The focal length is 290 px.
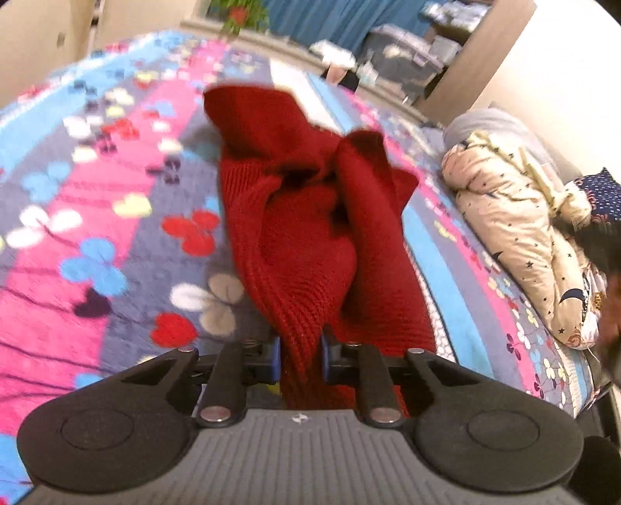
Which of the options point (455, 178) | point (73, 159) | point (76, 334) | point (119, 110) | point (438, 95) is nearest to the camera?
point (76, 334)

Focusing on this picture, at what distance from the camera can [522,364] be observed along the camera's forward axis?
427 mm

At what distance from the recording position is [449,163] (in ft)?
2.905

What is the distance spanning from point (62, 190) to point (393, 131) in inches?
51.35

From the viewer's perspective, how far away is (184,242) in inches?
10.78

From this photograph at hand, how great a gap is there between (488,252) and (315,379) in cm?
84.7

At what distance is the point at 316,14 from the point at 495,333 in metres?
2.569

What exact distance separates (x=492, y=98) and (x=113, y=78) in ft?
8.418

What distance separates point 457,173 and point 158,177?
2.918 ft

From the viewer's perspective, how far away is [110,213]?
0.823ft

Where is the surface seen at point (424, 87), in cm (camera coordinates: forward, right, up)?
(187.3, 98.6, 138.8)

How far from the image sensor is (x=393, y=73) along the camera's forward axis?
70.03 inches

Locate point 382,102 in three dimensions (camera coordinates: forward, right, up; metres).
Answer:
(1.879, 0.603, 1.179)

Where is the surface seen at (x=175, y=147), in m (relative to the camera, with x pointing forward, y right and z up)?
(0.378, -0.188, 0.168)

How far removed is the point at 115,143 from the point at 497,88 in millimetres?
2612

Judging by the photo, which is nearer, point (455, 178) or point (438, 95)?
point (455, 178)

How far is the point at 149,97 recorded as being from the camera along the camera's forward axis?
1.482ft

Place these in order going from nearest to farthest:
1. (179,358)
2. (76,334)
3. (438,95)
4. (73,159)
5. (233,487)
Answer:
(233,487)
(179,358)
(76,334)
(73,159)
(438,95)

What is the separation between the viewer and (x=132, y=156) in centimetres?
32.3

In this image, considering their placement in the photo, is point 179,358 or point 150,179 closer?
point 179,358

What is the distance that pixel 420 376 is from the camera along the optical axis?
77mm

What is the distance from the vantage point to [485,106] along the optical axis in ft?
5.990

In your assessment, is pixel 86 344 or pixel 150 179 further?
pixel 150 179
